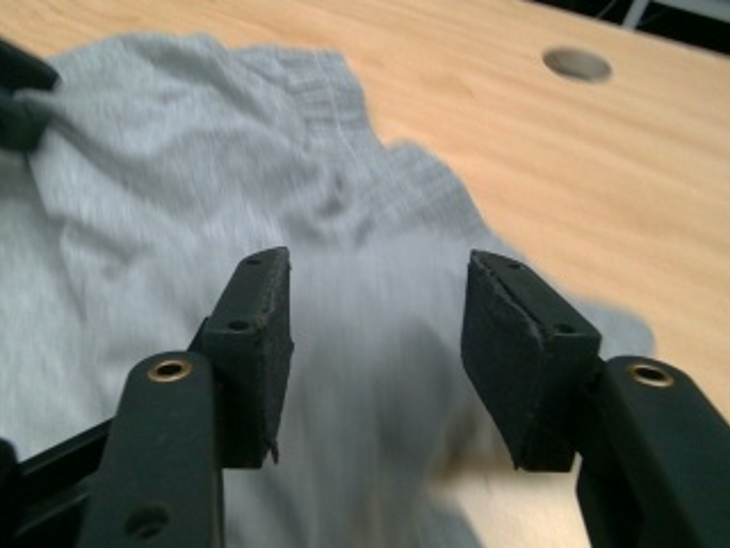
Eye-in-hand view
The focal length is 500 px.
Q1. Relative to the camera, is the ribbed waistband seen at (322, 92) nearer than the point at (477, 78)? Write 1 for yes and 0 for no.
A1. 1

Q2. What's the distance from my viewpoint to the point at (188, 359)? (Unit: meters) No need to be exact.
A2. 0.07m

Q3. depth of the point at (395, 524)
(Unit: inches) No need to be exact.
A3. 6in

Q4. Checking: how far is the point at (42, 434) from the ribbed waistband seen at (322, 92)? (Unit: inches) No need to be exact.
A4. 9in

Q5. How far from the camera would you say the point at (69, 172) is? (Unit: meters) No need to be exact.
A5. 0.22m

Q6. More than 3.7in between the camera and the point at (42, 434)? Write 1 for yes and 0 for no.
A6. 1

